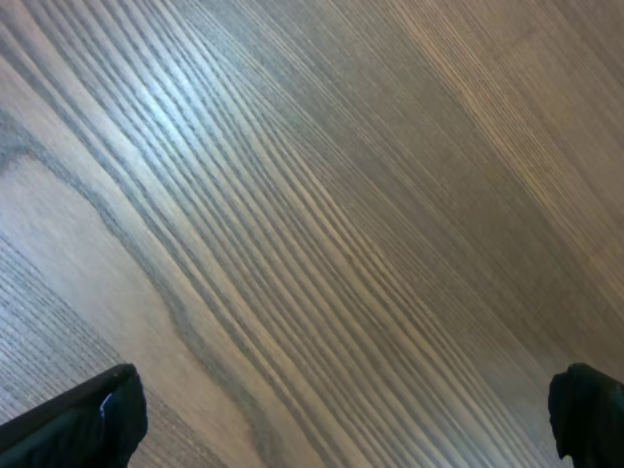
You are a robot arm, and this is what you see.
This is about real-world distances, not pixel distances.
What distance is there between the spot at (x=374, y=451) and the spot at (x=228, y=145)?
roughly 21 cm
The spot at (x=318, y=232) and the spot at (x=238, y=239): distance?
roughly 5 cm
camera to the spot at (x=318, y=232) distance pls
roughly 27 cm
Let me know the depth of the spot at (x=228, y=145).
roughly 27 cm
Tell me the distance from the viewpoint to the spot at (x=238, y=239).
roughly 26 cm
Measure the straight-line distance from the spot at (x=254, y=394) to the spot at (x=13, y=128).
roughly 20 cm
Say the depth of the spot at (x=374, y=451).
roughly 26 cm
